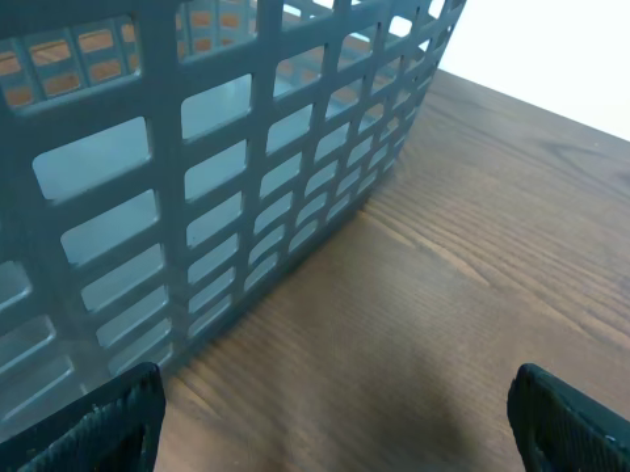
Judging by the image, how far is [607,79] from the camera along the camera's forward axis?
0.49 metres

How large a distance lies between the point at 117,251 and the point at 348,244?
0.699 ft

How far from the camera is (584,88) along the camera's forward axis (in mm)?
506

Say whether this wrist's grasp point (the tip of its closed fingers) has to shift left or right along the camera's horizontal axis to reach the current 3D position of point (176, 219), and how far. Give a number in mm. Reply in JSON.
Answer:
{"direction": "left", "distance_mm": 46}

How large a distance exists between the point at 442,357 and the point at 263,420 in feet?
0.38

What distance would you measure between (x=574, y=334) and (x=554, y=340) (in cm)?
1.8

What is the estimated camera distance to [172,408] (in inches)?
8.72

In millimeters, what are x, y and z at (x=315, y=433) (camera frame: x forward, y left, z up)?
(221, 0, -103)

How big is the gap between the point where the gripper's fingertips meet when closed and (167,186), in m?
0.07

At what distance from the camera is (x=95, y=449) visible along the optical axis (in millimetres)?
76

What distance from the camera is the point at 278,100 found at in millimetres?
140

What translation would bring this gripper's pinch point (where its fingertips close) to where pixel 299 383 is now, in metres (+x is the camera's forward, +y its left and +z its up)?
(0.143, 0.012, -0.049)

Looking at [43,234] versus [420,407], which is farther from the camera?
[420,407]

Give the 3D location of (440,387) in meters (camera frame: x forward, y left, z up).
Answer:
(0.246, -0.074, -0.089)

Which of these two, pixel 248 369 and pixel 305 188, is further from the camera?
pixel 248 369

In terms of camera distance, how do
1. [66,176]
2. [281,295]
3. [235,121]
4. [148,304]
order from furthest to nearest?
[66,176] → [281,295] → [148,304] → [235,121]

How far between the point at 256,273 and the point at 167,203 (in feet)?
0.34

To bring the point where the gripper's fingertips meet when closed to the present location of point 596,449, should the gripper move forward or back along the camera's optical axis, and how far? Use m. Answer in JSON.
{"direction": "back", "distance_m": 0.033}

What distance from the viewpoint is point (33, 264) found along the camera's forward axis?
10.1cm

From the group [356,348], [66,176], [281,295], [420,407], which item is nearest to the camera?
[420,407]

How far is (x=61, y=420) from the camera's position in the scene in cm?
7.1

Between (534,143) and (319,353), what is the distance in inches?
14.29

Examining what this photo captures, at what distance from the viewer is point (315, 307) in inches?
10.85

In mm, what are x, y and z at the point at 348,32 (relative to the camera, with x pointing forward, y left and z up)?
(150, -12, 72)

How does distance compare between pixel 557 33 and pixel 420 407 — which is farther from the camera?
pixel 557 33

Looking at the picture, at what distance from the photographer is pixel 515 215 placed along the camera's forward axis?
1.209ft

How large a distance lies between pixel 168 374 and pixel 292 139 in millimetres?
135
